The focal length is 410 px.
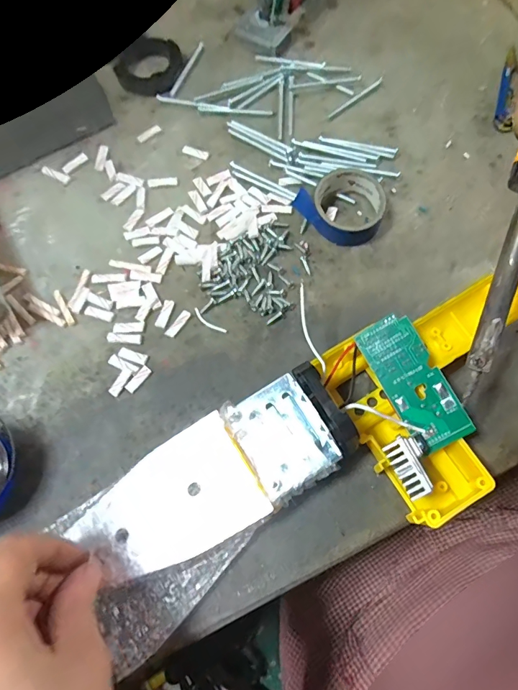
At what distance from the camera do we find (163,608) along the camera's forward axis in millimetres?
212

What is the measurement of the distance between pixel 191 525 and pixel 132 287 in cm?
17.4

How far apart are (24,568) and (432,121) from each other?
16.06 inches

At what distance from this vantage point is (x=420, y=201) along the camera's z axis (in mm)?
314

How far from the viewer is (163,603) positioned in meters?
0.21

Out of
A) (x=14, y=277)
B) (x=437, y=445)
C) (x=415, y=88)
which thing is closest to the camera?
(x=437, y=445)

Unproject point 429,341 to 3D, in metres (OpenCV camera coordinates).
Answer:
(0.109, -0.002, 0.248)

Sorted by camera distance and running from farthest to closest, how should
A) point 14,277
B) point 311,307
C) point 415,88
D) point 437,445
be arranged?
point 415,88 > point 14,277 > point 311,307 > point 437,445

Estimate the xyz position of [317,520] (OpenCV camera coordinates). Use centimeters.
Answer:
(3.6, 10.5, 22.9)

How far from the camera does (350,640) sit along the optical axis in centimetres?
32.0

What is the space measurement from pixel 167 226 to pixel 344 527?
0.819 ft

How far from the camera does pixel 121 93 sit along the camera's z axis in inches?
15.52

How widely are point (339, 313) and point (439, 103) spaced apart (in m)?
0.21

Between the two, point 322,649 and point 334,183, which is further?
point 322,649

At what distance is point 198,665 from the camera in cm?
81.9

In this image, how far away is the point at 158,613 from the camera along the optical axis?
0.694 ft

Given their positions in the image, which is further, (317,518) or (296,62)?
(296,62)

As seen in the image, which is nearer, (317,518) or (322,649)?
(317,518)

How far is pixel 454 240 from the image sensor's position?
296 mm

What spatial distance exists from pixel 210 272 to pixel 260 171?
3.88 inches

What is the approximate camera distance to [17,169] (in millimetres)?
370

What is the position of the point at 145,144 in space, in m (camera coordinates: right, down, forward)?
(-0.088, -0.159, 0.369)

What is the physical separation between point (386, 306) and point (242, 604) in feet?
0.69
